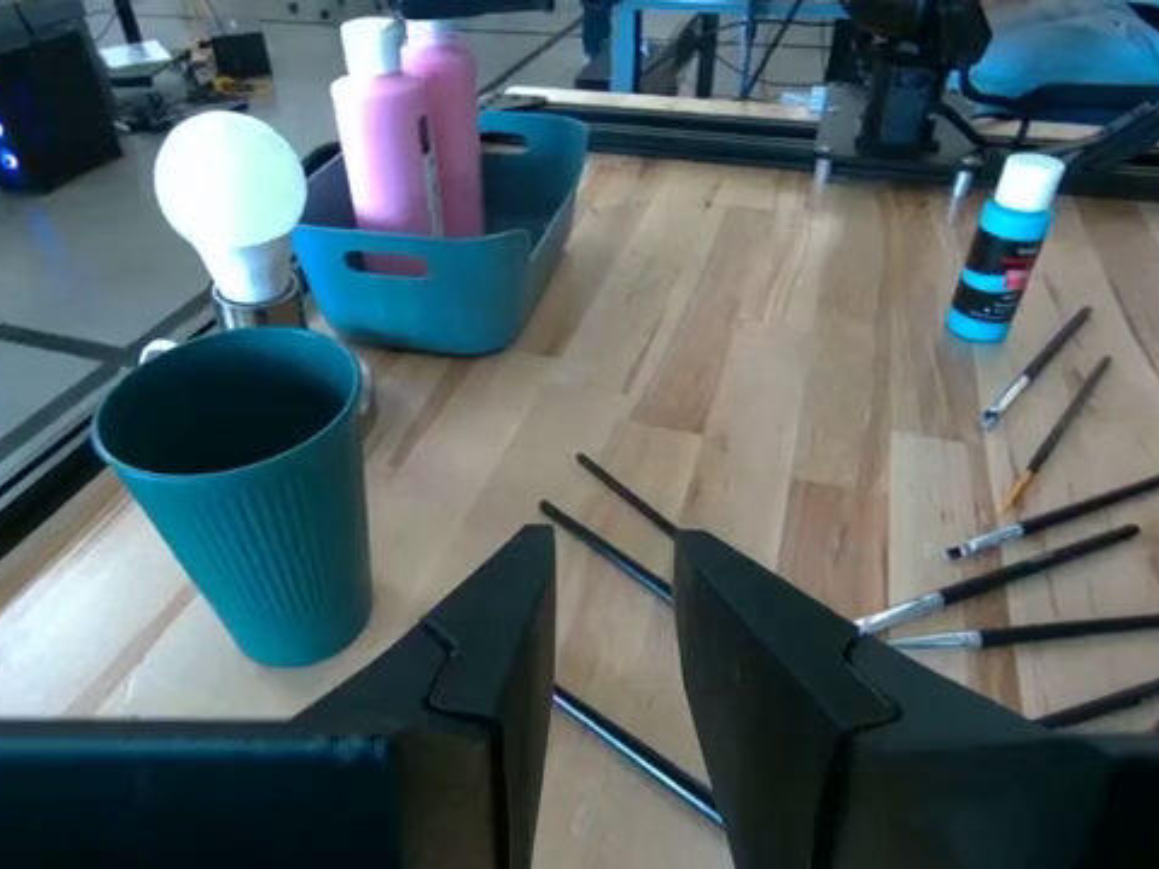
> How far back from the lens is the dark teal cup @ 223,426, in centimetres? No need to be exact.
Roughly 28 cm from the viewpoint.
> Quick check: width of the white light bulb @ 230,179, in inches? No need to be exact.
About 2 in, judging by the image.
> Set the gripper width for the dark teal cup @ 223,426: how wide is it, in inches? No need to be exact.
I'd estimate 3 in.
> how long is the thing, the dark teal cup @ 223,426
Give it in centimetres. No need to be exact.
Maybe 11 cm.
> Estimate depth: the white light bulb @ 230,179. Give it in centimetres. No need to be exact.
31 cm, roughly.
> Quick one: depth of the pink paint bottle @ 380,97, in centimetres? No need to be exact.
Roughly 37 cm.
